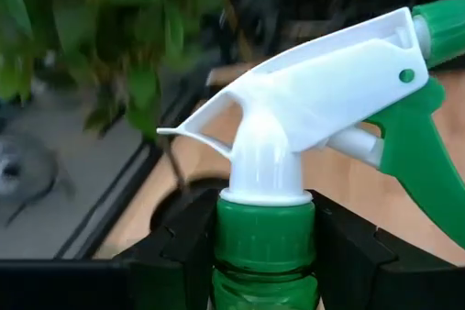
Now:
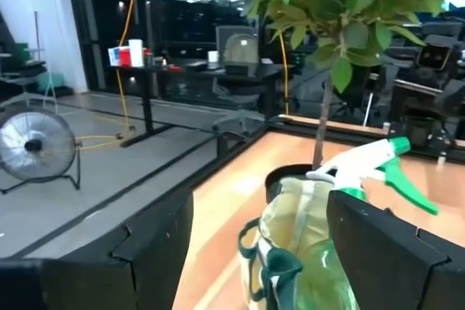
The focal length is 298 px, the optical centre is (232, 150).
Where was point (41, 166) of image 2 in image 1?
[30, 185]
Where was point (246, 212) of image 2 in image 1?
hidden
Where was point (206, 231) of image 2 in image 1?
hidden
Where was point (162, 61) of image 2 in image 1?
hidden
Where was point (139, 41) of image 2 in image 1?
hidden
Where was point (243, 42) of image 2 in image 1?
out of view
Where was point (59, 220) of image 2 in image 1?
[67, 229]
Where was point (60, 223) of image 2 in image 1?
[69, 231]
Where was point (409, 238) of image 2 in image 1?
on the gripper
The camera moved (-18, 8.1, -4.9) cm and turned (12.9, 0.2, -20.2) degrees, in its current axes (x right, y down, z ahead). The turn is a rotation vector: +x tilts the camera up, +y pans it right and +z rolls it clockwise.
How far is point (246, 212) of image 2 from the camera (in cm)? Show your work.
Same point in image 1: hidden, so can't triangulate
Depth by eye ≈ 49.4 cm
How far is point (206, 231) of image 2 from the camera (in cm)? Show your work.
Same point in image 1: hidden, so can't triangulate
Depth by eye ≈ 44.8 cm
